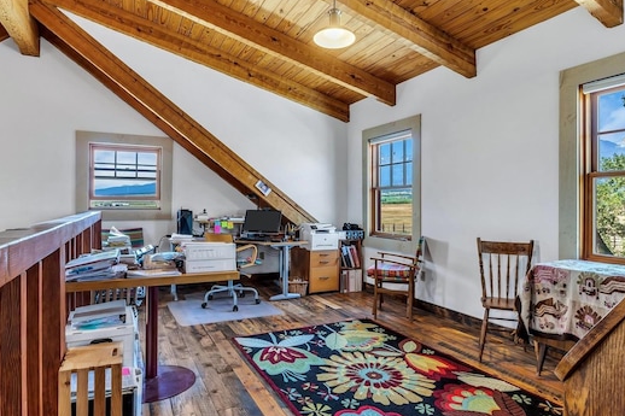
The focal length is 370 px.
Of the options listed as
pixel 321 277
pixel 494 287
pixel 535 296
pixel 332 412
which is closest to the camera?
pixel 332 412

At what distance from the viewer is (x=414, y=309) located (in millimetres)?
4327

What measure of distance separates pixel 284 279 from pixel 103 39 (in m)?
3.46

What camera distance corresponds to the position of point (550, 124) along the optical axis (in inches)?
120

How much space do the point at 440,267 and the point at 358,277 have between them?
4.80 ft

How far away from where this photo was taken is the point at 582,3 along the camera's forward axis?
250 centimetres

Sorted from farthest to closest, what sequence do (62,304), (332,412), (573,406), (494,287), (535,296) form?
(494,287) > (535,296) > (332,412) > (62,304) > (573,406)

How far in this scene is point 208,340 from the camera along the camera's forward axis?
3.30m

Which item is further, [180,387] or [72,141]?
[72,141]

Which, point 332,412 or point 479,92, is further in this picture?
point 479,92

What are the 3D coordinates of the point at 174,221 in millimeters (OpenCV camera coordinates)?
(-1961, 187, 5234)

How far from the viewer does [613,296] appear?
2261mm

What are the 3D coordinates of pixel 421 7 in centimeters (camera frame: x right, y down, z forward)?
(93, -171, 315)

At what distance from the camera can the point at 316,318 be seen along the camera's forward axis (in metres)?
3.95

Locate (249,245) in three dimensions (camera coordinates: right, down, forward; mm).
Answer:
(-786, 462, 4584)

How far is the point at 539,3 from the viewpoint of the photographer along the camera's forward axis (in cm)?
291

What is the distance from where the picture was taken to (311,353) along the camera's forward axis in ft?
9.91

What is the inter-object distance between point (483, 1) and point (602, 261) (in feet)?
7.26

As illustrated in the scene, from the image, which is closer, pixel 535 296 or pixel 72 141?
pixel 535 296

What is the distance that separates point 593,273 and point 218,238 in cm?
301

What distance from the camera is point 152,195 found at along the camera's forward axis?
522cm

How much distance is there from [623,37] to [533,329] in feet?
7.09

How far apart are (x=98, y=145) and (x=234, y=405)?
13.7ft
